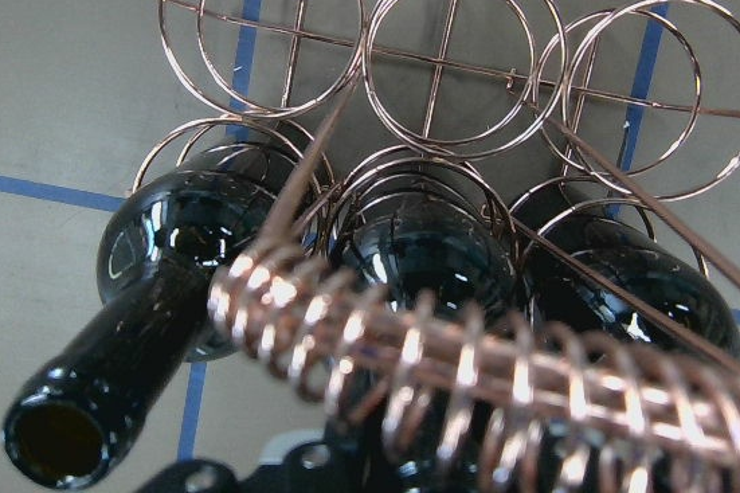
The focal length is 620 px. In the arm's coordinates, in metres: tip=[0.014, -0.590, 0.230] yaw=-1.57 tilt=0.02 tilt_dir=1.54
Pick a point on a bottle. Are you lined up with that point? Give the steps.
Bottle: at (74, 419)
Where the gripper would land: (407, 230)
Offset right in the picture ≈ -0.078 m
Offset up in the picture ≈ 0.009 m (measured in the arm's xy plane; from this camera angle, the point appears below the landing spot)
Picture right, in the arm's axes = (cos(yaw), sin(yaw)) = (cos(-1.57), sin(-1.57)) = (0.001, -1.000)
Picture up, in the arm's axes = (-sin(yaw), cos(yaw)) = (1.000, 0.001)
Move = offset right × picture right + offset up × picture up = -0.078 × (0.001, -1.000) + 0.009 × (1.000, 0.001) = (0.009, 0.078) m
New position = tip + move = (0.014, -0.590) + (0.009, 0.078) = (0.023, -0.512) m
Distance to move = √(0.009² + 0.078²) = 0.079 m
Lined up (within 0.02 m)? 0.079 ≥ 0.02, so no
